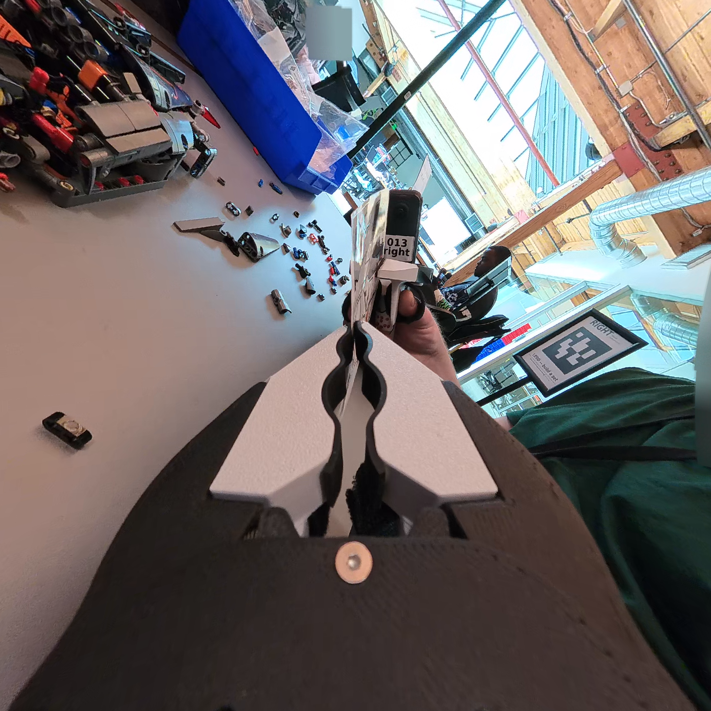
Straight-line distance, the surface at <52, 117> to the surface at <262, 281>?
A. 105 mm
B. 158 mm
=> B.
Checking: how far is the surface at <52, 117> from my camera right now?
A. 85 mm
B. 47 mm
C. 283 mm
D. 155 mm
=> D.
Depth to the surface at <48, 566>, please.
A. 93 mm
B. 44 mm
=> A.
